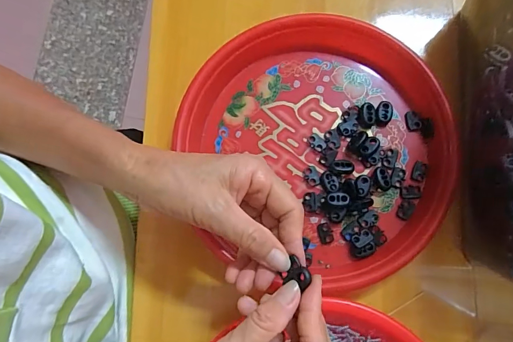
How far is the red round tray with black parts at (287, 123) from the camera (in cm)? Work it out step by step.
Endpoints: (225, 42), (431, 238)
Real span ≈ 25.1 cm
Span in pixels = sqrt((431 - 225)^2 + (238 - 42)^2) = 284 px
Focal length ≈ 350 px
Distance from the camera = focal length * real span / span in pixels = 350 * 25.1 / 284 = 30.9 cm
